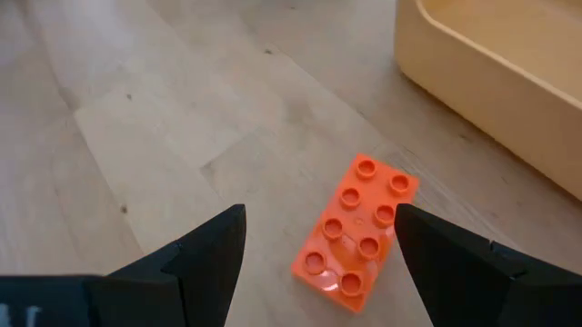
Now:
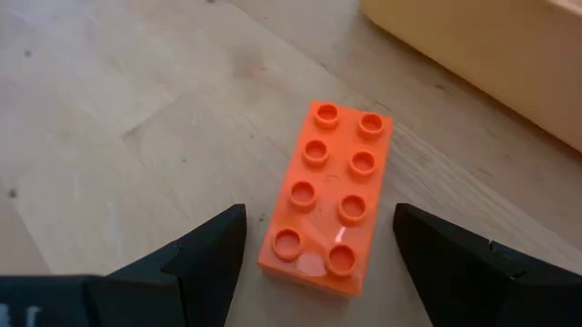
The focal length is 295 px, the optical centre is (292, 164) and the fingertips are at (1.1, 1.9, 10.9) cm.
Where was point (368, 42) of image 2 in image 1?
[400, 91]
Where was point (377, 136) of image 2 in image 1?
[403, 193]
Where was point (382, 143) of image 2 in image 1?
[406, 199]
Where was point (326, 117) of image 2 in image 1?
[364, 170]
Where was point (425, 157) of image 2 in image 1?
[444, 200]
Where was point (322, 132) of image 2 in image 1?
[358, 181]
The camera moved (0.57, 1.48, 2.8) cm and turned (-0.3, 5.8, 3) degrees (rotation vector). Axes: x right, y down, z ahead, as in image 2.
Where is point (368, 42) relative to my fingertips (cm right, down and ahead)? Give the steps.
Match in image 1: (400, 91)
Lens distortion: small
Without the rotation = (400, 91) rotated by (0.3, -5.8, -3) degrees = (364, 87)
Parallax in y = 87 - 42 = 45 px
Pixels from centre = 87 - 164 = -77 px
Depth = (focal length · move down - pixels from centre · move ahead) / parallax = (295 · 1.48 - (-77) · 2.8) / 45 = (436.6 - (-215.6)) / 45 = 652.2 / 45 = 14.5 cm
Right of the camera = (x - centre x) · depth / focal length = (368 - 292) · 14.5 / 295 = 3.7 cm
Down from the camera = (y - centre y) · depth / focal length = (42 - 164) · 14.5 / 295 = -6.0 cm
From the fingertips = (right, down, depth) - fingertips = (3.7, -6.0, 14.5) - (1.1, 1.9, 10.9) = (2.6, -7.9, 3.6) cm
Between the fingers? no
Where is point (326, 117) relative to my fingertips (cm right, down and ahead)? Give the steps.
Match in image 1: (364, 170)
Lens distortion: small
Without the rotation = (364, 170) rotated by (0.3, -5.8, -3) degrees = (333, 165)
Parallax in y = 165 - 117 = 48 px
Pixels from centre = 165 - 164 = 1 px
Depth = (focal length · move down - pixels from centre · move ahead) / parallax = (295 · 1.48 - 1 · 2.8) / 48 = (436.6 - 2.8) / 48 = 433.8 / 48 = 9.0 cm
Right of the camera = (x - centre x) · depth / focal length = (326 - 292) · 9.0 / 295 = 1.0 cm
Down from the camera = (y - centre y) · depth / focal length = (117 - 164) · 9.0 / 295 = -1.4 cm
From the fingertips = (right, down, depth) - fingertips = (1.0, -1.4, 9.0) - (1.1, 1.9, 10.9) = (-0.1, -3.3, -1.9) cm
Between the fingers? no
